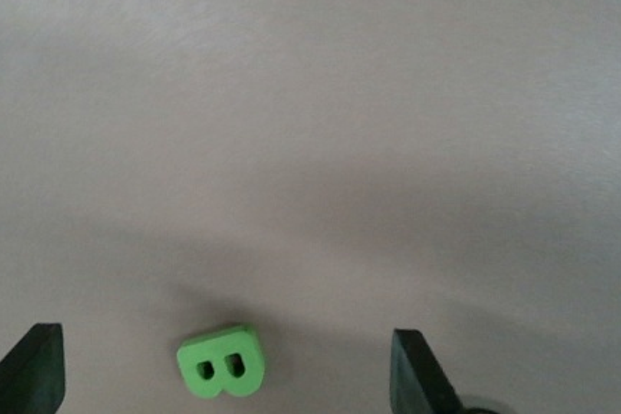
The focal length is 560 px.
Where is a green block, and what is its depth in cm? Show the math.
Position in the image: (219, 361)
Opposite edges: (213, 332), (230, 393)
Size in the image = √((230 − 213)² + (393 − 332)²) = 63 px
True size ≈ 2.5 cm
Depth = focal length × true size ÷ size in the image = 560 × 2.5 ÷ 63 = 22.2 cm
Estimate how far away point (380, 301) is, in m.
0.212
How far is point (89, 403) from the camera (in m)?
0.229
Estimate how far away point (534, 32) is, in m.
0.196
